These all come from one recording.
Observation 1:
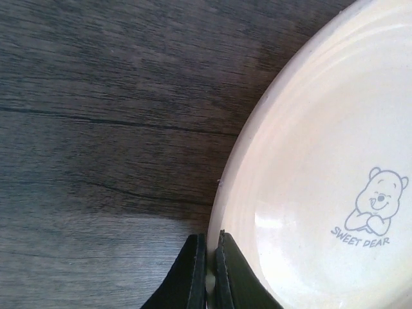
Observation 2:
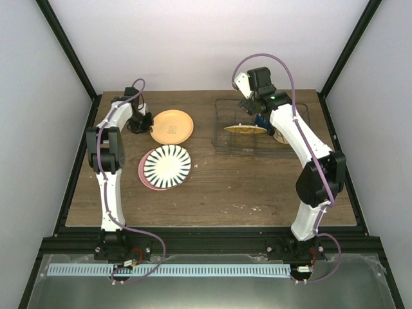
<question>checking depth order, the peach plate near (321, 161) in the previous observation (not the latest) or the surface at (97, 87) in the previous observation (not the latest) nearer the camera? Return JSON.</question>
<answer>{"estimate": "surface at (97, 87) in the previous observation (not the latest)"}</answer>
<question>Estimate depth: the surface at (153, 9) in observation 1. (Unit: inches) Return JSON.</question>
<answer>{"estimate_in": 3.2}</answer>
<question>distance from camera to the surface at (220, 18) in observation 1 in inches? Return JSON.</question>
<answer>{"estimate_in": 3.5}</answer>
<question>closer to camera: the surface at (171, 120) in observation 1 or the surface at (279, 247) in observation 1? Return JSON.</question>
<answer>{"estimate": "surface at (171, 120) in observation 1"}</answer>
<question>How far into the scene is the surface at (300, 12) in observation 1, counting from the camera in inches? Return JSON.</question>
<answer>{"estimate_in": 3.8}</answer>
